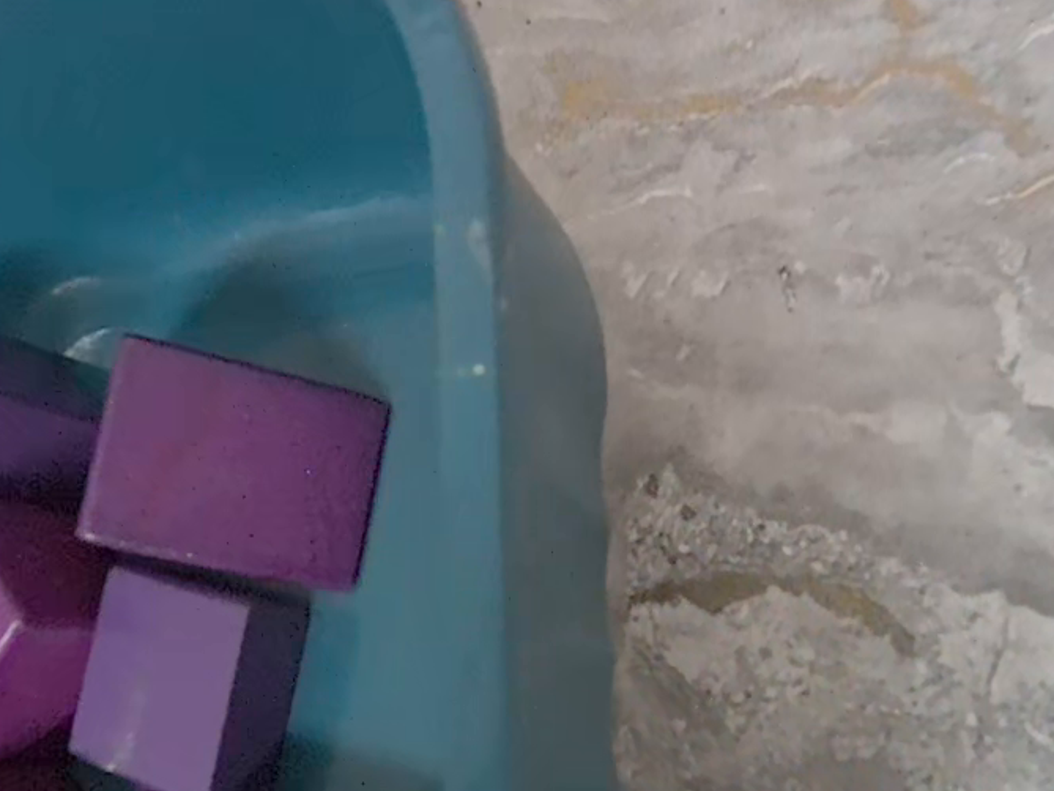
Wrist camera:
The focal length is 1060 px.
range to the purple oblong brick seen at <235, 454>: 16.5 centimeters.
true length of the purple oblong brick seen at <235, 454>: 4.2 centimeters.
